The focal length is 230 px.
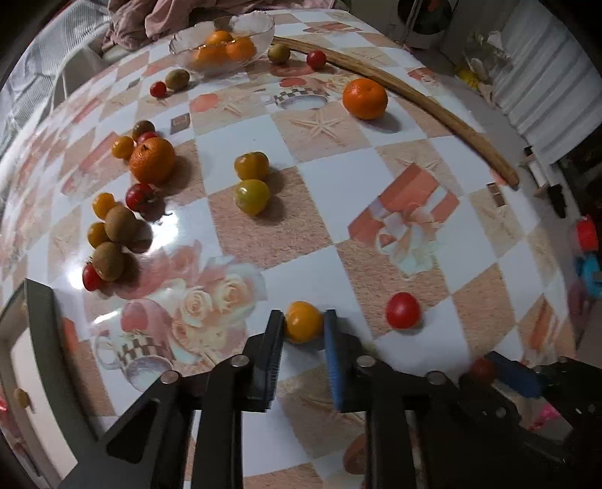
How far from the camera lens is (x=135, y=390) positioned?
4.26 inches

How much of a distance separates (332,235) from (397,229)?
0.046 meters

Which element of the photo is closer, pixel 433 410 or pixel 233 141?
pixel 433 410

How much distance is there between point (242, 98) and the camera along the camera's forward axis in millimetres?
174

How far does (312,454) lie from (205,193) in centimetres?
18.7

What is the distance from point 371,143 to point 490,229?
5.06 inches

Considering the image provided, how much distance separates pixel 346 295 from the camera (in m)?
0.134

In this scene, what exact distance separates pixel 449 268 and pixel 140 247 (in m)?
0.219

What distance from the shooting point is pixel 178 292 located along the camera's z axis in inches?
5.05

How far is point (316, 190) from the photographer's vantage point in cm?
15.1

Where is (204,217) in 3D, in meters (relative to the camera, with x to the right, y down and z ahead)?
(-0.065, -0.026, 0.142)

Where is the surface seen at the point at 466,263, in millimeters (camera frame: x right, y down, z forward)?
(123, 5, 144)

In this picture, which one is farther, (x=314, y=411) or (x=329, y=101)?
(x=329, y=101)

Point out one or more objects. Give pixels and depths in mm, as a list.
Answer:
- yellow cherry tomato (303, 321): 113 mm
- checkered tablecloth (338, 180): 154 mm

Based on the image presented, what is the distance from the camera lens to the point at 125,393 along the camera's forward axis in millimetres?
106

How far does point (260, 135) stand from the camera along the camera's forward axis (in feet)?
0.530

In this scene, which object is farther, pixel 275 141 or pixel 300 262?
pixel 275 141

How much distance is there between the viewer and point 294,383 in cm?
11.9
